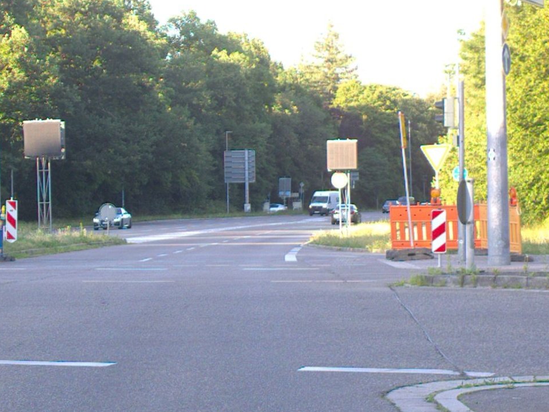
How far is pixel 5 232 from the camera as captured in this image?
4301cm

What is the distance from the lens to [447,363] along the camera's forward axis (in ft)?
51.0

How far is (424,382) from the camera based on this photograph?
14.4m

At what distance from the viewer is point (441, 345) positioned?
17.1 metres

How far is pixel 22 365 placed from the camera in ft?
52.3

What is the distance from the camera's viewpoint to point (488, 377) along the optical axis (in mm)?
14638

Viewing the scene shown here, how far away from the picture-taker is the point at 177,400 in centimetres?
1330

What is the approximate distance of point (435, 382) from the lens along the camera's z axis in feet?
47.0

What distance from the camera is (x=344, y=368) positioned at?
15.4 metres
